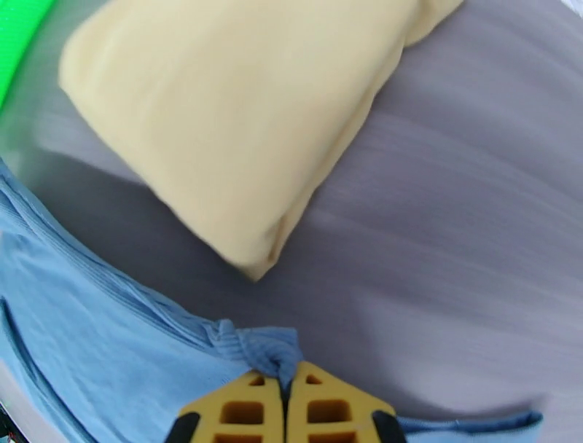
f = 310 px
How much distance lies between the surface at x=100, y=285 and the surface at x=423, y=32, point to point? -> Close to 23 cm.
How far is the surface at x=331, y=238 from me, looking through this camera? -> The surface at x=331, y=238 sits about 14 cm away.
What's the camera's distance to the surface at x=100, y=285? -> The surface at x=100, y=285 sits about 16 cm away.
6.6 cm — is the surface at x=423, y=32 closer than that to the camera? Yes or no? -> no
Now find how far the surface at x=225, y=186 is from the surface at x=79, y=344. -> Somewhere around 18 cm.
